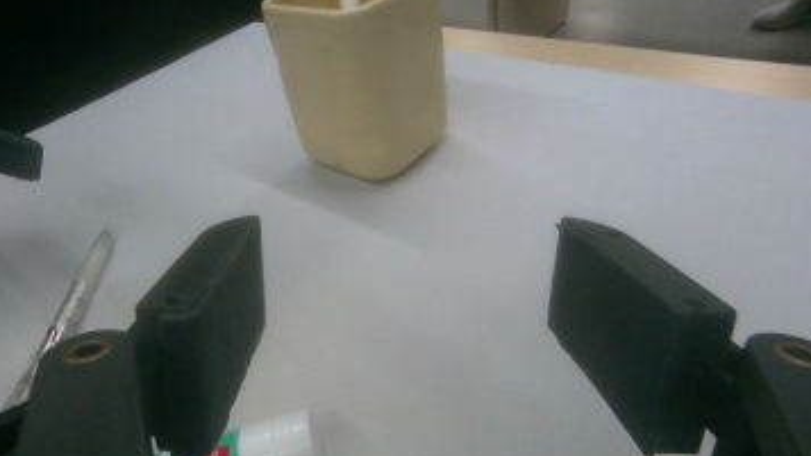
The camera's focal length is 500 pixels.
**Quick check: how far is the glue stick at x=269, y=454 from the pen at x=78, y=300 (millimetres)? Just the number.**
167

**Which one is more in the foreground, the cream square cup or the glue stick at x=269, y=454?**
glue stick

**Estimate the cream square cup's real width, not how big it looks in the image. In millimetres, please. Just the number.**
97

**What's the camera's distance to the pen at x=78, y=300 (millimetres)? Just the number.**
272

